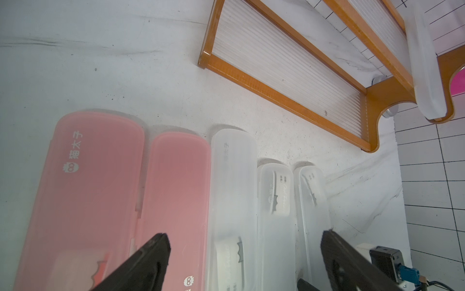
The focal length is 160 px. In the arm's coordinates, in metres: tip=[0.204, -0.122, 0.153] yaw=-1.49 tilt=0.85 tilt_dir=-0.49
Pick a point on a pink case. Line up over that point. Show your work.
Pink case: at (176, 195)
Spot straight below the gripper: (185, 209)
Gap right in the image ≈ -0.012 m
Gap up in the image ≈ 0.016 m
Image right, in the arm's axes = (cos(yaw), sin(yaw)) = (cos(-1.49), sin(-1.49)) = (0.081, -0.997)
Image up, in the arm's axes = (-sin(yaw), cos(yaw)) = (0.997, 0.081)
Move = gap right · image right + gap up · image up = -0.012 · (0.081, -0.997) + 0.016 · (0.997, 0.081) = (0.015, 0.013) m
New position = tip + move = (0.204, -0.122) + (0.015, 0.013) = (0.219, -0.109) m
Length of the move = √(0.015² + 0.013²) = 0.01985 m
Already lined up (within 0.02 m)? 0.01985 < 0.02, so yes
